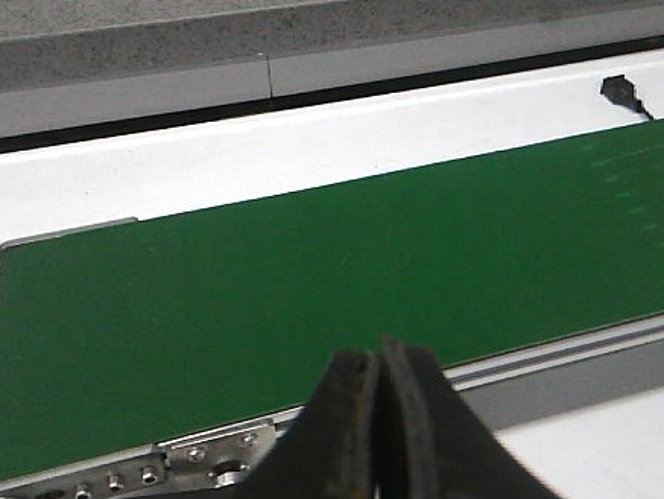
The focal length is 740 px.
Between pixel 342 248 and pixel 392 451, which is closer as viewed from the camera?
pixel 392 451

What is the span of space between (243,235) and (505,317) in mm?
157

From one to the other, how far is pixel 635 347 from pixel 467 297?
92mm

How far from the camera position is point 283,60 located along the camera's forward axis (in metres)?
0.610

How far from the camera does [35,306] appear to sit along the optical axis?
16.04 inches

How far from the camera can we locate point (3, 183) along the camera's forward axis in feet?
1.907

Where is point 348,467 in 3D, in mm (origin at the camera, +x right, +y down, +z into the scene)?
(2, 24, 81)

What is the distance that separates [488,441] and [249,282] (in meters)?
0.328

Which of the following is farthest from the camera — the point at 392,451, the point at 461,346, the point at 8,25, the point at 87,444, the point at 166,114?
the point at 166,114

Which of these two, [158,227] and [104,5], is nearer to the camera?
[158,227]

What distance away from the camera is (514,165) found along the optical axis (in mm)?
464

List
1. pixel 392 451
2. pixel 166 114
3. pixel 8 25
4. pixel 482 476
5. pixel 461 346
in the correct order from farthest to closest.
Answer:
pixel 166 114 → pixel 8 25 → pixel 461 346 → pixel 392 451 → pixel 482 476

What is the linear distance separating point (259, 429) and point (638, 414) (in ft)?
0.709

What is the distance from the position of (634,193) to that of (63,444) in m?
0.338

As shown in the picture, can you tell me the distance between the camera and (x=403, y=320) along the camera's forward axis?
38.5 cm

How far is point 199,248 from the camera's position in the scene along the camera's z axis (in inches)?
16.92

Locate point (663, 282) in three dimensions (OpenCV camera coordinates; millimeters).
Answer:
(177, 17, 391)

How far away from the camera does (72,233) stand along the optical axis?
1.454 ft

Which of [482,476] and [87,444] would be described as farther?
[87,444]

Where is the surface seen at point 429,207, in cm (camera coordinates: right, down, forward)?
(5.8, -2.5, 44.1)

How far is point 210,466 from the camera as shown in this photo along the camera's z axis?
357 mm

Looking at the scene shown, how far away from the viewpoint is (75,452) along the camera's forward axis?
0.344 m

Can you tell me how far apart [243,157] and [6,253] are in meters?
0.206
